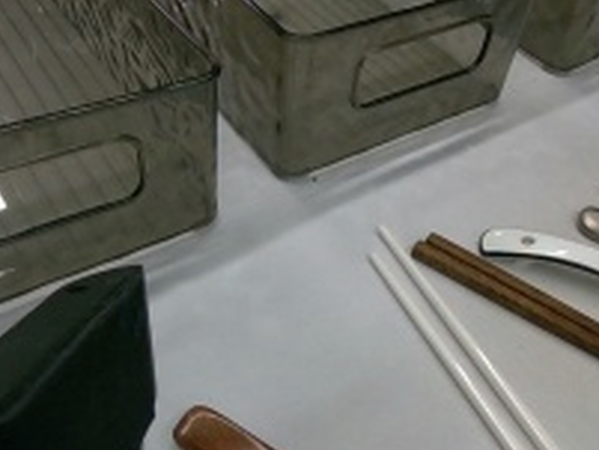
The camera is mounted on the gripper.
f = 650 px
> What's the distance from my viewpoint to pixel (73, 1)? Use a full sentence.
Pixel (73, 1) has a depth from the camera of 36.5 centimetres.
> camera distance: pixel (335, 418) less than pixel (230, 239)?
yep
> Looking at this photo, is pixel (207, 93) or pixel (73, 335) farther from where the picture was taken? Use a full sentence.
Between pixel (207, 93) and pixel (73, 335), the greater distance from the camera belongs to pixel (207, 93).
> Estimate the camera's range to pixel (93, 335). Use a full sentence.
Pixel (93, 335) appears at a camera distance of 7.8 centimetres.
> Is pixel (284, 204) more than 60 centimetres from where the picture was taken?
nope
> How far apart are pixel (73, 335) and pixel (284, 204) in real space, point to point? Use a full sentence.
As the crow flies, pixel (73, 335) to pixel (284, 204) is 22.5 centimetres.
